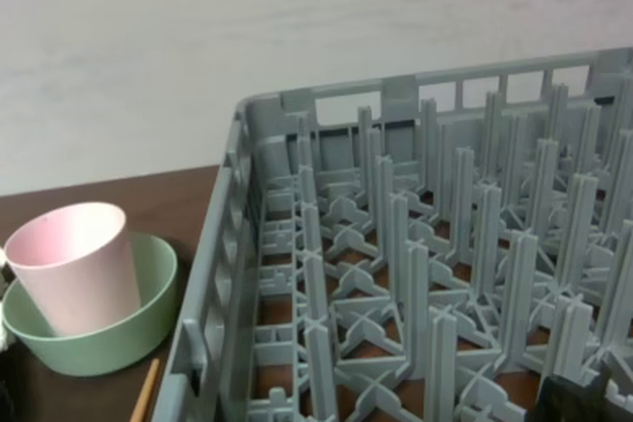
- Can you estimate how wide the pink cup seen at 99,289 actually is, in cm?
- 6.4 centimetres
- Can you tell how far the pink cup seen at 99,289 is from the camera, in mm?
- 315 millimetres
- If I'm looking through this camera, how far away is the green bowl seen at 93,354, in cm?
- 31.8 centimetres
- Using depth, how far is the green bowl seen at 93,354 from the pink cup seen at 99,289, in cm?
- 4.0 centimetres
